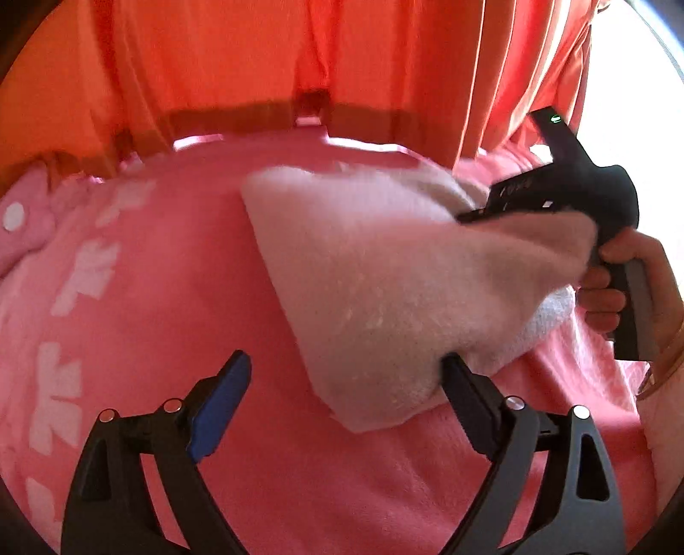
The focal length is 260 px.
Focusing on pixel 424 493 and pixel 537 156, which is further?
pixel 537 156

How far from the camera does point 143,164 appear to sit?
0.332 meters

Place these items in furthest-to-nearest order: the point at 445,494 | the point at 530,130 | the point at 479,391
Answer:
the point at 530,130 > the point at 445,494 > the point at 479,391

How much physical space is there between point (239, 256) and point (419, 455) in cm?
20.9

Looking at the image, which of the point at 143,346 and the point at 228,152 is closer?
the point at 143,346

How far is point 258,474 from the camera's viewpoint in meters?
0.118

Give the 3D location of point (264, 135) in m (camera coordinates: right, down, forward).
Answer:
(-0.130, -0.255, 0.399)

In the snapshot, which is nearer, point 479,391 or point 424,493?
point 479,391

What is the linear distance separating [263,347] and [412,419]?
110 mm

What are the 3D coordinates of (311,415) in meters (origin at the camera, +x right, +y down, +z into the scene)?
(-0.017, 0.082, 0.147)

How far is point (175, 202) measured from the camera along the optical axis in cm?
26.6

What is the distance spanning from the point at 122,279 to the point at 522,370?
14.26 inches

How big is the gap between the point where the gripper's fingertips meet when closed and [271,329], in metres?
0.070

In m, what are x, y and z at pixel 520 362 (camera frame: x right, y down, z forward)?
(0.150, 0.067, 0.175)

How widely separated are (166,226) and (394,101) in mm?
395

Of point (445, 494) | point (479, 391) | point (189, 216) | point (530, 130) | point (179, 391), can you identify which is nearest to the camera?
point (479, 391)

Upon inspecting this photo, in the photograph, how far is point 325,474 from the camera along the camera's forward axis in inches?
4.86

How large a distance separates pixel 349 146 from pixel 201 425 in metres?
0.441

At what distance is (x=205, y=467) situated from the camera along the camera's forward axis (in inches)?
4.50

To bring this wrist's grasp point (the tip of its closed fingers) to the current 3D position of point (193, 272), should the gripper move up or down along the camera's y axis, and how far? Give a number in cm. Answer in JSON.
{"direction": "up", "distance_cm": 4.2}

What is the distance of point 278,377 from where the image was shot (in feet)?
0.525

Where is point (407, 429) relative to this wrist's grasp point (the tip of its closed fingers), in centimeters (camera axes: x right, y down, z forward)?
(4.3, 5.9, 1.4)

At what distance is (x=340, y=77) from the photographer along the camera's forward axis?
334 millimetres

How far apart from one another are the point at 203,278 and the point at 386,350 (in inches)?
6.57

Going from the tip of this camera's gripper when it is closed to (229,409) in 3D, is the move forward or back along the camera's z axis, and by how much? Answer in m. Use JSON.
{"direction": "back", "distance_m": 0.045}

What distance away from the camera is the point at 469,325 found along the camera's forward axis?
0.359 ft

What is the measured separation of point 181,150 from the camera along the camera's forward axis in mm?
358
